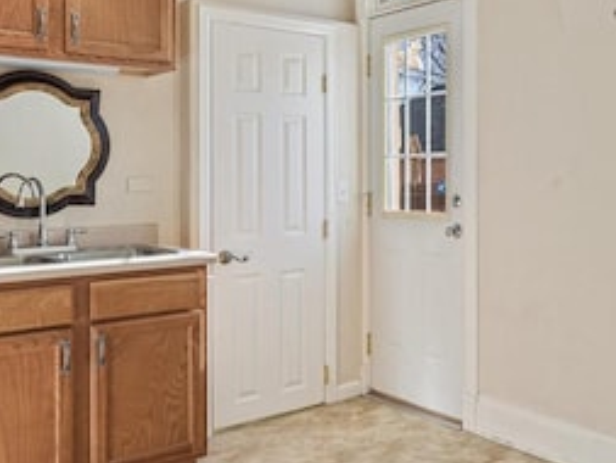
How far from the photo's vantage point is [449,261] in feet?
12.8

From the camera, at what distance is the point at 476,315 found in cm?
376

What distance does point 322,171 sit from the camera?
4.28 meters

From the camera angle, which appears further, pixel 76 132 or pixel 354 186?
pixel 354 186

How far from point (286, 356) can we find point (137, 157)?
128cm

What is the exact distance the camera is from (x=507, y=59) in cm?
344

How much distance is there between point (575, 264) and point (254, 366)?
69.3 inches

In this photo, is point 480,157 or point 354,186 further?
point 354,186

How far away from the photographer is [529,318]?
3459mm

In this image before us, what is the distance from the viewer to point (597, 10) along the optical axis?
9.64 ft

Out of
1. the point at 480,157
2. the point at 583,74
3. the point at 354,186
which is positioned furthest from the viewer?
the point at 354,186

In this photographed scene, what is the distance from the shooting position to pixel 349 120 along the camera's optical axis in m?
4.36

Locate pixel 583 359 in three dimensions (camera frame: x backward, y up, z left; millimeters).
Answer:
(-3202, -545, -1168)

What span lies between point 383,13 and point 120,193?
1650 millimetres

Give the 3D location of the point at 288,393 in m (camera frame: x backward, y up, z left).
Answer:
(-4.27, -0.83, 0.07)

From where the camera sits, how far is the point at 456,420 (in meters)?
3.95

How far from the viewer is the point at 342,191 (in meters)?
4.36

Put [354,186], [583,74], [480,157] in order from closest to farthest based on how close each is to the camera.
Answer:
[583,74] < [480,157] < [354,186]

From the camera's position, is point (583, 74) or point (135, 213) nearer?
point (583, 74)

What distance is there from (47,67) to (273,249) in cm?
138

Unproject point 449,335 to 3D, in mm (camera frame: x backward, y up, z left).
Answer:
(-3962, -523, -730)

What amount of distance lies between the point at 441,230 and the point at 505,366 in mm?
760

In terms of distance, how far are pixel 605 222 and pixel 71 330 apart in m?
2.09
